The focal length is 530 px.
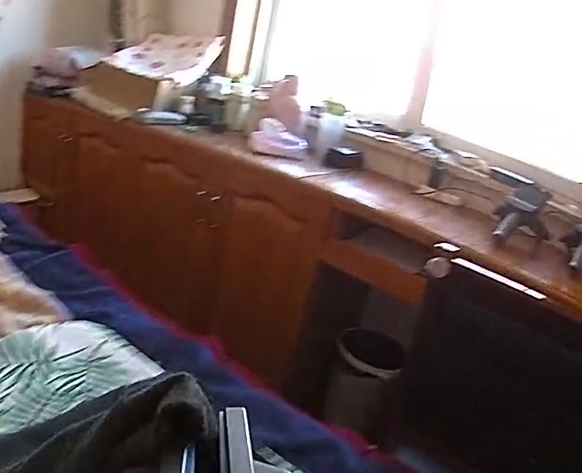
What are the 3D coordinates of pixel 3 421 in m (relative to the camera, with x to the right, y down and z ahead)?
(-0.210, 0.135, 0.334)

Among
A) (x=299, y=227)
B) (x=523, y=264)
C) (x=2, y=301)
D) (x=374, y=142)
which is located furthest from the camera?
(x=374, y=142)

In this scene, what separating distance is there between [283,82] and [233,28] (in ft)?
1.306

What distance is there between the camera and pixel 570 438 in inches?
26.18

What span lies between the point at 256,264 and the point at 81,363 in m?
1.013

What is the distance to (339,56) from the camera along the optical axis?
5.599ft

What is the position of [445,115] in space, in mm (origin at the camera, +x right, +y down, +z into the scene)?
(482, -375, 1573)

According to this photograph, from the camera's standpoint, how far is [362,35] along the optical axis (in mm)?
1654

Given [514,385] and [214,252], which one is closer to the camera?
[514,385]

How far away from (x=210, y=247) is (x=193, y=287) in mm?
149

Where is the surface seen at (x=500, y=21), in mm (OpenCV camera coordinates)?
(642, -648, 1420)

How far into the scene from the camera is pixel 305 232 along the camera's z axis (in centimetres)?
134.7

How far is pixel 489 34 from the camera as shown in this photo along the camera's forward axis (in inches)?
57.01

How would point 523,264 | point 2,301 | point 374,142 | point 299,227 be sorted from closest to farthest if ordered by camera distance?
point 2,301
point 523,264
point 299,227
point 374,142

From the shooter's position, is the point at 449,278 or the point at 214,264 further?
the point at 214,264

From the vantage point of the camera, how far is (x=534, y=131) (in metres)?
1.440

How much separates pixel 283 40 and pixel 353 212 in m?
0.841

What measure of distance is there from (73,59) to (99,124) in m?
0.343

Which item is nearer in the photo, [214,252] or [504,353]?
[504,353]

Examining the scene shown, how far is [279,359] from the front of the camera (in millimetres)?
1449

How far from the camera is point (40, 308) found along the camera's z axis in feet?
2.944

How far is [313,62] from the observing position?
175.5 cm

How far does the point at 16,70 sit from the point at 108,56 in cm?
38.1
